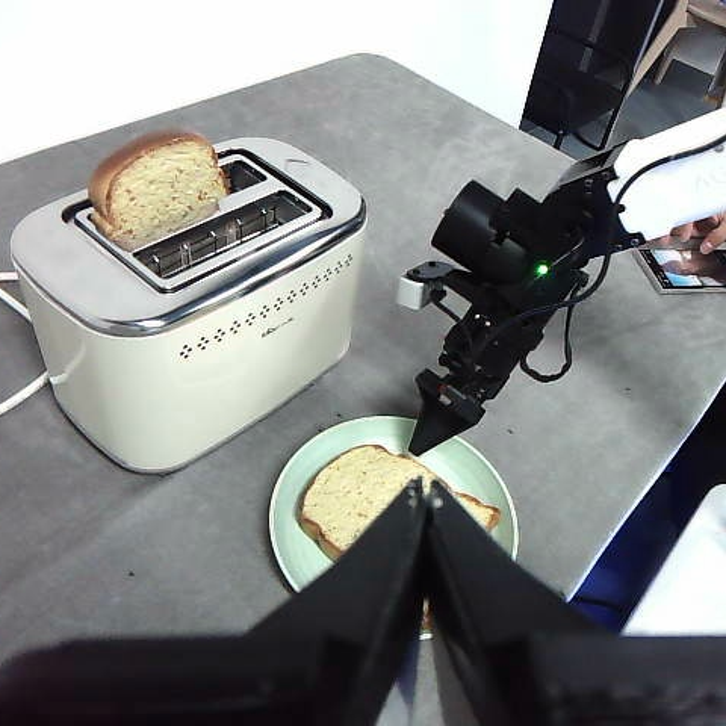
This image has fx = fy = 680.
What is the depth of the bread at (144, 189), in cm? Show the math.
Physical span ≈ 10.0 cm
Endpoints: (91, 214), (216, 157)
Span in the image = √((216 - 91)² + (214 - 157)²) = 137 px
Depth = focal length · physical span / span in the image = 680 · 10.0 / 137 = 49.6 cm
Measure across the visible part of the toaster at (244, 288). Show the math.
Physical span ≈ 25.3 cm
Endpoints: (45, 358), (360, 249)
Span in the image = √((360 - 45)² + (358 - 249)²) = 333 px
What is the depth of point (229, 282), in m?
0.468
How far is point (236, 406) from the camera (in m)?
0.554
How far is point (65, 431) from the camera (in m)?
0.574
